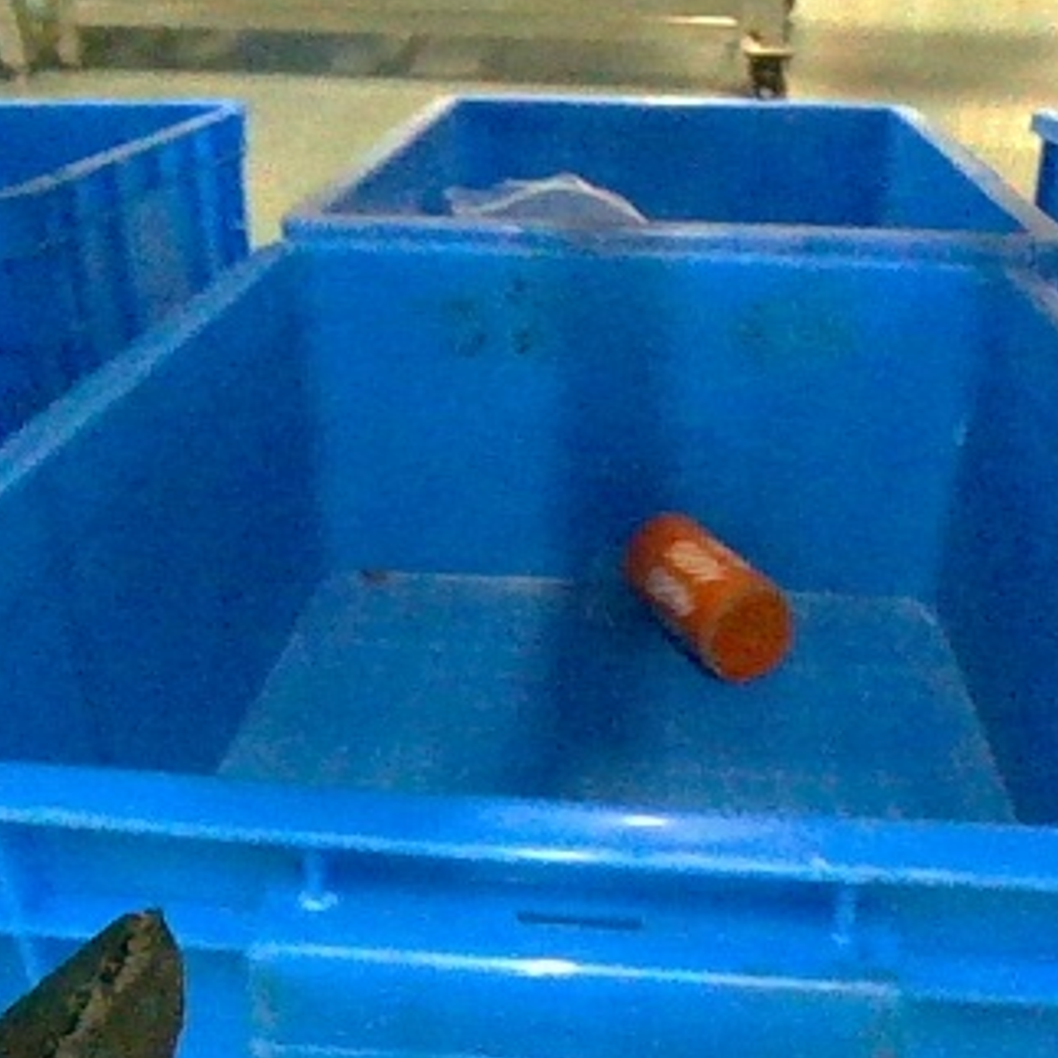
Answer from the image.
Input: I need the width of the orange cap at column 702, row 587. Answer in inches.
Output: 1.7 in.
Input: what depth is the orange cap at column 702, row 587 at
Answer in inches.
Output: 21.7 in.
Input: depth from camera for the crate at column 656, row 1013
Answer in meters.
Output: 0.202 m.
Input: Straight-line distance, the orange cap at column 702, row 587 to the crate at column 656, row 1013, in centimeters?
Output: 36.6 cm.
